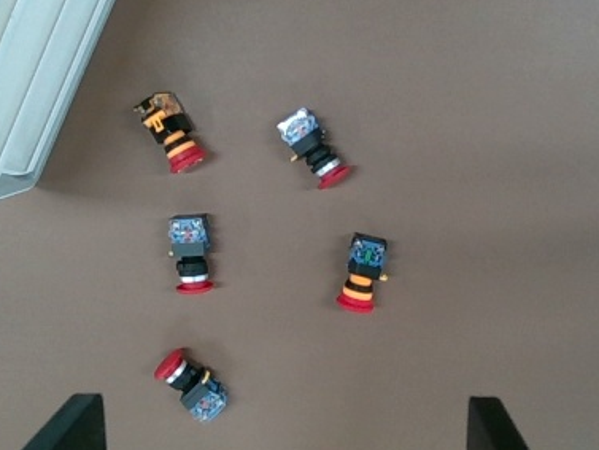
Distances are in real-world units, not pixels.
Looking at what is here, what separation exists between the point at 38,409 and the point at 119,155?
301 mm

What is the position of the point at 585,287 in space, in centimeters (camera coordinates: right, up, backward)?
(30.1, -6.5, -63.7)

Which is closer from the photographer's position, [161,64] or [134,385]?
[161,64]

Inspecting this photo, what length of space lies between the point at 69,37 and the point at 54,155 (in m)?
0.131

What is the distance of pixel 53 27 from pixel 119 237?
22.2cm

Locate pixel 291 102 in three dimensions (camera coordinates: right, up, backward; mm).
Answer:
(-8, 123, -613)

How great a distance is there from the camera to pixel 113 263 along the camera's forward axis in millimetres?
658

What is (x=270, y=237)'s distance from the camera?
2.110 feet

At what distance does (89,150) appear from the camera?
63.4cm

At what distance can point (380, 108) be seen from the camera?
61.0 centimetres

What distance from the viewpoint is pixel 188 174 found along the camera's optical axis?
24.95 inches

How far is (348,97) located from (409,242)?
0.161 metres

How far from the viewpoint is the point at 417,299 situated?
2.130 ft

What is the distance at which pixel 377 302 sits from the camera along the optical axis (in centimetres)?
65.2

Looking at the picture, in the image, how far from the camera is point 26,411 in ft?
2.291

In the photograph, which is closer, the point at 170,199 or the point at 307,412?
the point at 170,199

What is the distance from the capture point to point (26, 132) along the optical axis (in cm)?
57.7

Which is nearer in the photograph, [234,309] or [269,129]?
[269,129]

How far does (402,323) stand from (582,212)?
219mm

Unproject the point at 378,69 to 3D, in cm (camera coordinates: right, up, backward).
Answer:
(7.9, 15.5, -60.2)

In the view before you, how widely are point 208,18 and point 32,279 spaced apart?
13.03 inches
